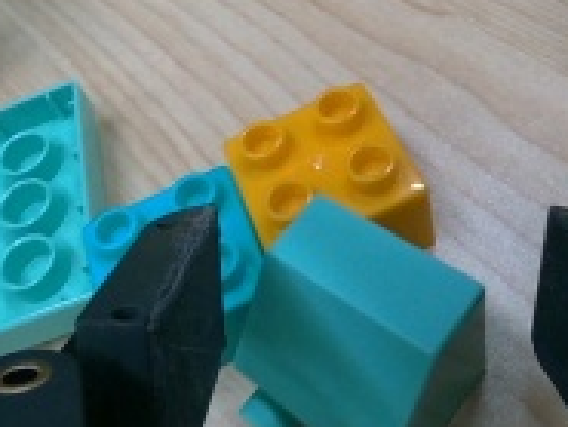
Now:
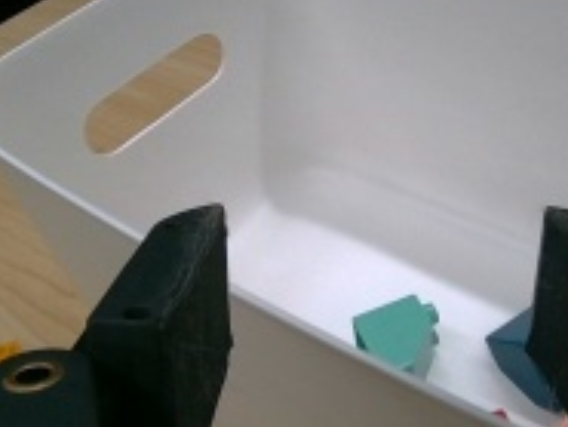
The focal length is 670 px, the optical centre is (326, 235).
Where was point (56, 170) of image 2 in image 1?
out of view
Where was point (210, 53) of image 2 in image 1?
out of view
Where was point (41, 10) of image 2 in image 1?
out of view
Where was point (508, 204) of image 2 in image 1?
out of view
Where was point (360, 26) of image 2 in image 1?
out of view
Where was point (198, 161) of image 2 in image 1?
out of view
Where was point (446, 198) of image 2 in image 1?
out of view
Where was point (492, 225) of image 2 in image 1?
out of view
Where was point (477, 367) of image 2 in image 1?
out of view
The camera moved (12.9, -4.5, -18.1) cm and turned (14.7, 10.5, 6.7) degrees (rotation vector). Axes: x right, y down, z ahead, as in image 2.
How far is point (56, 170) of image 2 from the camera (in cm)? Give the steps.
Match in image 1: out of view, so can't triangulate
Depth by eye ≈ 27.1 cm
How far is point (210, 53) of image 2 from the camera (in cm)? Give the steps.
Match in image 1: out of view, so can't triangulate
Depth by eye ≈ 52.4 cm
